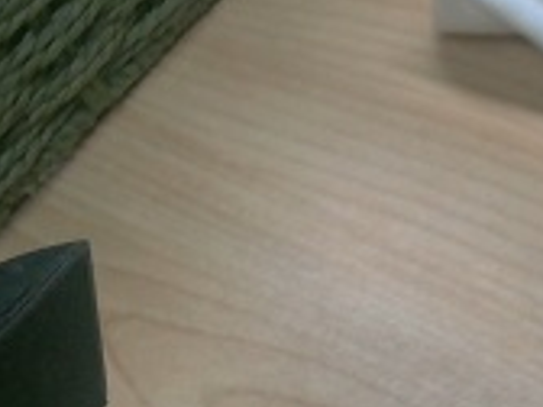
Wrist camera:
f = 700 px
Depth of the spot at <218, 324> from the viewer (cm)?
Close to 14.2cm.

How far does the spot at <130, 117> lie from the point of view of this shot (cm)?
Its depth is about 17.3cm.

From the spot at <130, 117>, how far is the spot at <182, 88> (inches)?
It comes to 0.6in.

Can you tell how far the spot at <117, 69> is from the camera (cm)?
Roughly 16.8cm.

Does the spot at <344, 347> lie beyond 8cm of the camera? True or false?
true

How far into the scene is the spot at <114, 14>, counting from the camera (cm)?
The camera is 16.0cm from the spot at <114, 14>.

